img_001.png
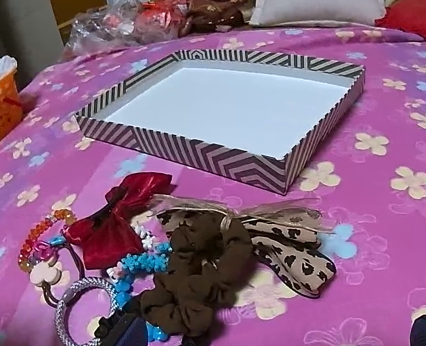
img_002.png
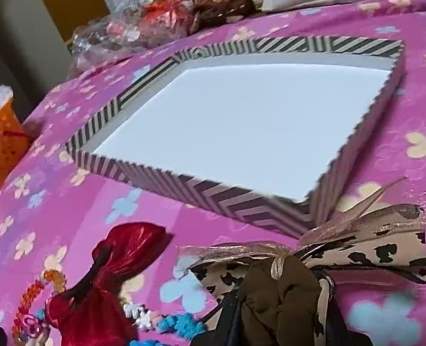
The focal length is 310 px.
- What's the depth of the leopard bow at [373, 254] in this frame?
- Around 10.0 cm.
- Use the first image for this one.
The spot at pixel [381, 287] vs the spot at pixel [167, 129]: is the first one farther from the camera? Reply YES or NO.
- NO.
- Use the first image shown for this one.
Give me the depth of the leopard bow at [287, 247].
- Around 18.4 cm.
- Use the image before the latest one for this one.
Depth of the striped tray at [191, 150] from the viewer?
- Around 28.7 cm.
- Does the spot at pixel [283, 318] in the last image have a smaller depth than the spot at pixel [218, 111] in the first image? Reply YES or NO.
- YES.
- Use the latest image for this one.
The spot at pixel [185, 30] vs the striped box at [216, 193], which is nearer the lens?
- The striped box at [216, 193].
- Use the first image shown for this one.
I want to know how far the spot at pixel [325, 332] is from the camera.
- Around 15.4 cm.
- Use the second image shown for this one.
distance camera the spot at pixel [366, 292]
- Around 13.1 cm.
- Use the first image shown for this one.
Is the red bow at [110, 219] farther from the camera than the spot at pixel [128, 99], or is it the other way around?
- The spot at pixel [128, 99].
